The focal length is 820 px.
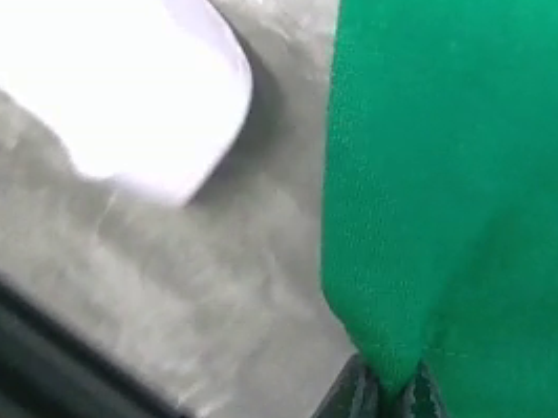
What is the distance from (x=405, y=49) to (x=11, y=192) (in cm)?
8.2

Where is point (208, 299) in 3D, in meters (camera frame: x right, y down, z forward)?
(-0.014, 0.018, 0.168)

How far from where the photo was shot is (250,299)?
166mm

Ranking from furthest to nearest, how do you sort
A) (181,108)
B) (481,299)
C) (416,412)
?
(481,299), (181,108), (416,412)

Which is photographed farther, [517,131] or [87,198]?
[87,198]

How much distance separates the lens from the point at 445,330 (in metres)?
0.15

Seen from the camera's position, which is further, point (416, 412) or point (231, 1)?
point (231, 1)

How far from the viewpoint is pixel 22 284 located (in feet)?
0.58

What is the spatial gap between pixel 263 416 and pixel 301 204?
48mm

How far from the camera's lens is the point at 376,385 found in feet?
0.41

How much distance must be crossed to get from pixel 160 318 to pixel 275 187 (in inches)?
1.49

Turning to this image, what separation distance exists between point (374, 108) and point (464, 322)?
4.3 cm

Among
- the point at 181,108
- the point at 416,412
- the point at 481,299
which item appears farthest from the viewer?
the point at 481,299

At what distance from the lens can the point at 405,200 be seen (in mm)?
150

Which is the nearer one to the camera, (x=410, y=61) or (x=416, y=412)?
(x=416, y=412)

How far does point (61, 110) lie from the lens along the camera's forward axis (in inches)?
5.47

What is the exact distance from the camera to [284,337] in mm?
167

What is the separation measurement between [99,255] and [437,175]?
0.07 m

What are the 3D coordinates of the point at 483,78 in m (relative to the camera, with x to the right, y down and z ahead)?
(0.035, -0.023, 0.141)

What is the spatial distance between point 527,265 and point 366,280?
3.1 cm

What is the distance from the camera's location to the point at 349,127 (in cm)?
15.1

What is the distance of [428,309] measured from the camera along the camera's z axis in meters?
0.15

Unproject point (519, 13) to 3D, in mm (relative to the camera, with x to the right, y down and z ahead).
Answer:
(40, -33, 136)
